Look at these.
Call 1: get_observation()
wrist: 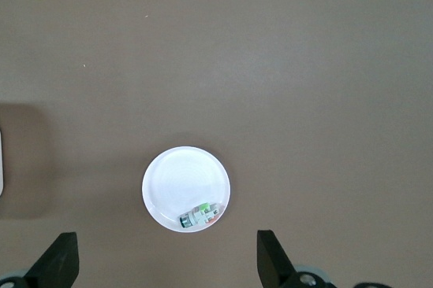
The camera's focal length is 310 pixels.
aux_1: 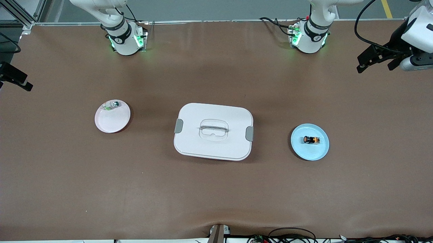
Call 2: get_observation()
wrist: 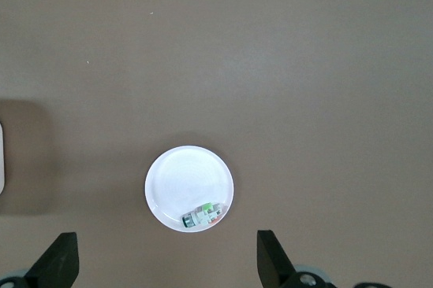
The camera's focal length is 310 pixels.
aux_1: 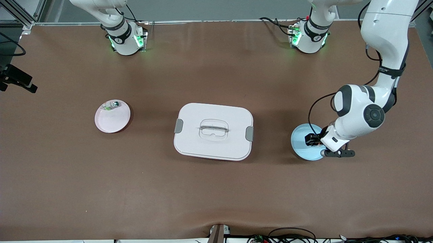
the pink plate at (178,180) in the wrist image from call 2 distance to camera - 64.5 cm
